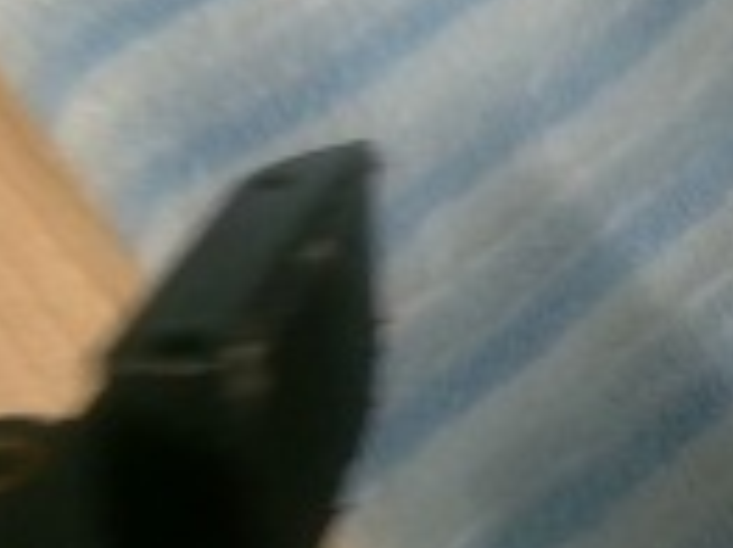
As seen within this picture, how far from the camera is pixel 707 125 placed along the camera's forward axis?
136mm

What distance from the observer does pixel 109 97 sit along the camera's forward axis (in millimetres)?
164

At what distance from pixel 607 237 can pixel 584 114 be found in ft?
0.058

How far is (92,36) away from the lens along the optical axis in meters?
0.167

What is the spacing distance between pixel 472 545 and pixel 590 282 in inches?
1.22

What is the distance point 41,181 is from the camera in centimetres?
17.1

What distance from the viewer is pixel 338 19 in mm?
162

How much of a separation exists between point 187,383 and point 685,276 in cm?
7.1

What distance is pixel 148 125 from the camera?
0.162 m

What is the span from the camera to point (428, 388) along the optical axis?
0.430ft

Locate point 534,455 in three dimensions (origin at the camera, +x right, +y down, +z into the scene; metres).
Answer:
(0.017, 0.018, 0.123)

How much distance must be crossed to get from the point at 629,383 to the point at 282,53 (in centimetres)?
6.7

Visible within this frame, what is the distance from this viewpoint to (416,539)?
12.3 centimetres

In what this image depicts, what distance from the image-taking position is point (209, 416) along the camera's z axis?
0.073 m

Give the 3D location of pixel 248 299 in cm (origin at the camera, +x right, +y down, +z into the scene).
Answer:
(-0.7, 0.1, 7.9)

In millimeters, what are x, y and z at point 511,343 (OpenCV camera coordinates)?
(16, 7, 131)
